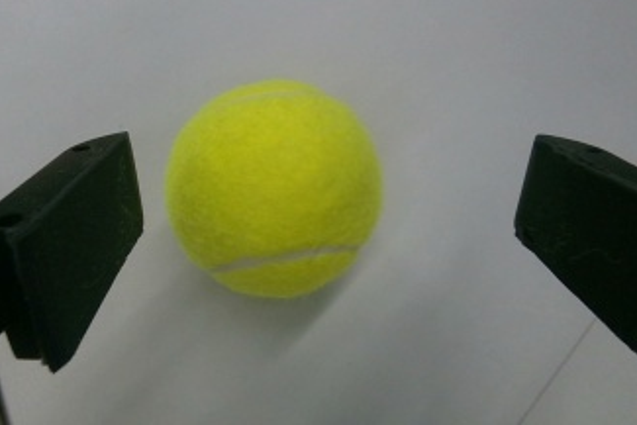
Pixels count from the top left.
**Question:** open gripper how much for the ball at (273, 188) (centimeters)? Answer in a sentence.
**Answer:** To fit around the ball at (273, 188), the fingers should spread 6.1 cm.

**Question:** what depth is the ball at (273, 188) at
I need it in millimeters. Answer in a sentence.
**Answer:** Relative to the camera, the ball at (273, 188) sits at a depth of 104 mm.

